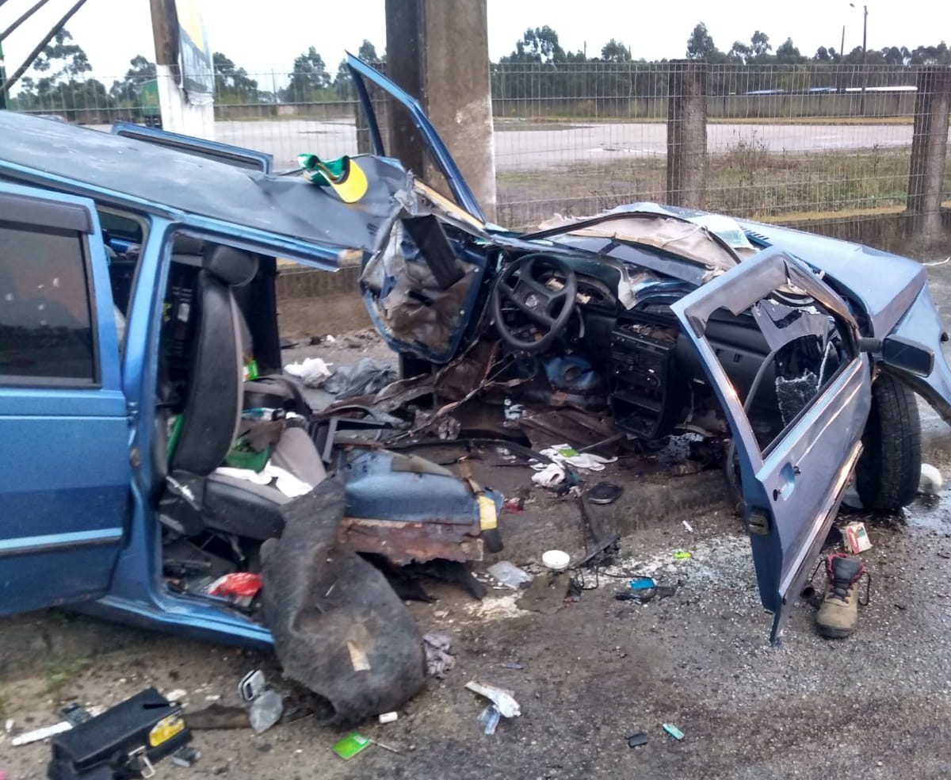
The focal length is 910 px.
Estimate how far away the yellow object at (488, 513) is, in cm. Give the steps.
Edges: (484, 494), (488, 530)
True size ≈ 14.1 cm
Size in the image = √((488 - 484)² + (530 - 494)²) = 36 px
Depth = focal length · true size / size in the image = 910 · 14.1 / 36 = 356.4 cm
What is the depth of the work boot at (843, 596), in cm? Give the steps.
Edges: (848, 555), (832, 638)
True size ≈ 33.6 cm
Size in the image = √((848 - 832)² + (638 - 555)²) = 85 px
Depth = focal length · true size / size in the image = 910 · 33.6 / 85 = 359.7 cm
